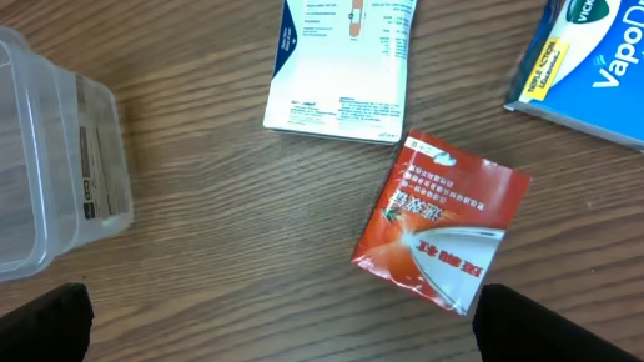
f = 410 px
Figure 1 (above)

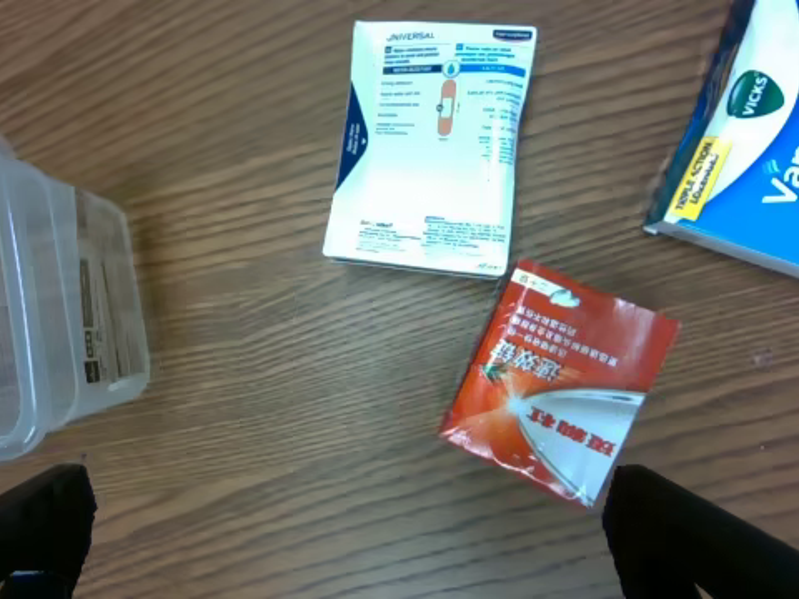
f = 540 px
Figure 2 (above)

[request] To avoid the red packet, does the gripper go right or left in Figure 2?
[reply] Left.
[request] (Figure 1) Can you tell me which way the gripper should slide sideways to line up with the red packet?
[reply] Right.
